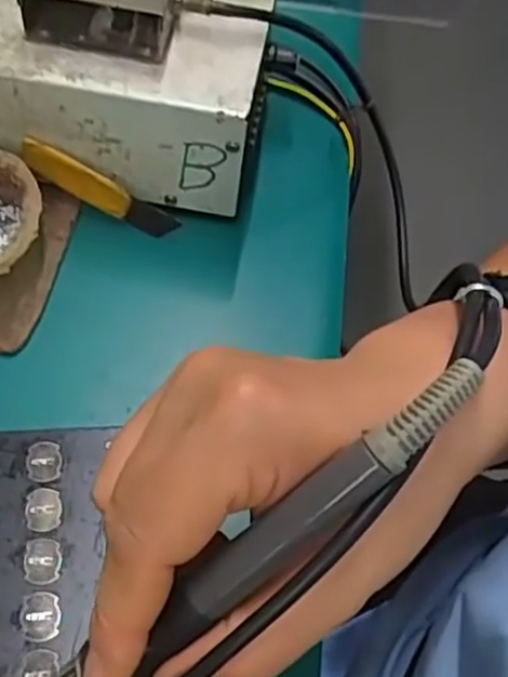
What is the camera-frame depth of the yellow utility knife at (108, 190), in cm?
38.4
